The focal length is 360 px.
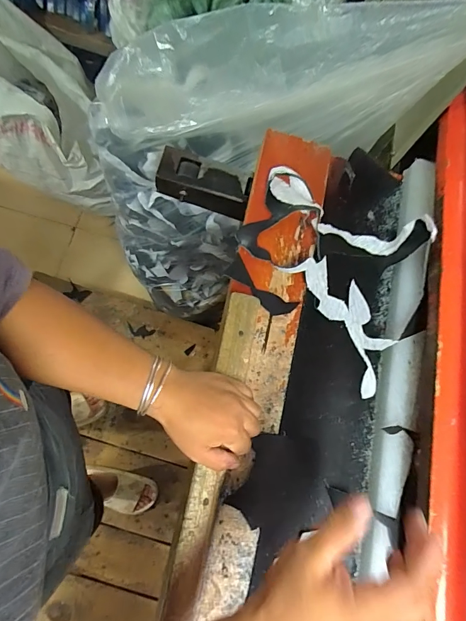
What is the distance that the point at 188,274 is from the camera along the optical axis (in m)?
1.141

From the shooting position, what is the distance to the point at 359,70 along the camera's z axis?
56.0cm

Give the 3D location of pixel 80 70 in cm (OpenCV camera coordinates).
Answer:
(-54.8, -85.3, 131.3)

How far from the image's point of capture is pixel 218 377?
1.337 ft

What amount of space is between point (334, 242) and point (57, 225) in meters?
1.294

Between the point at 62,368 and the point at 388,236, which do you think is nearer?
the point at 62,368

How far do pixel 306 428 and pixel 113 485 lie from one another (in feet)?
2.929

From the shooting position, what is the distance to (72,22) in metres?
1.230

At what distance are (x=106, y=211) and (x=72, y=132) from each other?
302 millimetres

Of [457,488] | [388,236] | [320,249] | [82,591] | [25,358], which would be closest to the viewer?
[25,358]

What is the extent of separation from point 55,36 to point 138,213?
811 mm

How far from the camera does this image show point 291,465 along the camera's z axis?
487mm

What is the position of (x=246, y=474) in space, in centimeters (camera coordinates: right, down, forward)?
(1.6, 20.3, 44.2)

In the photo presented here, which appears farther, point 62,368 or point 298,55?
point 298,55

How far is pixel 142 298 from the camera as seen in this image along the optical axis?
60.79 inches

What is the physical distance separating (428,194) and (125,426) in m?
1.106

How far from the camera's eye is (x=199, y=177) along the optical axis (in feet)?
1.980

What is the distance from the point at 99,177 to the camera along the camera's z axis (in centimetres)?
131.5

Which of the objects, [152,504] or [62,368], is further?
[152,504]

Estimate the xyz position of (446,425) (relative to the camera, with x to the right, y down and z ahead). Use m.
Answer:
(0.246, 0.134, 0.427)

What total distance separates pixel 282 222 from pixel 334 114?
0.657 feet

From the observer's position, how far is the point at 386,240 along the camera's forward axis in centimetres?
59.7

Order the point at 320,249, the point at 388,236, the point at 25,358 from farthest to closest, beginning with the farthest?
the point at 388,236 → the point at 320,249 → the point at 25,358
